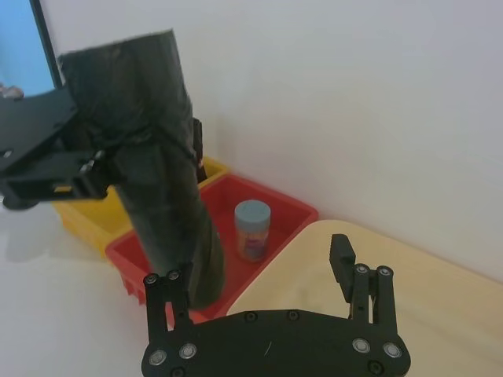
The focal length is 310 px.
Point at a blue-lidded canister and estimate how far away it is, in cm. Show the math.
Position in the image: (252, 214)
Opposite edges: (253, 200), (253, 261)
Size in pixels = 261 - 200 = 61 px
Real size ≈ 8.6 cm
Depth = focal length · real size / size in pixels = 310 · 8.6 / 61 = 43.7 cm
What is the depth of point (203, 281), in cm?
19.8
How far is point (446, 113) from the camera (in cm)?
30.9
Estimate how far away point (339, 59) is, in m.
0.35
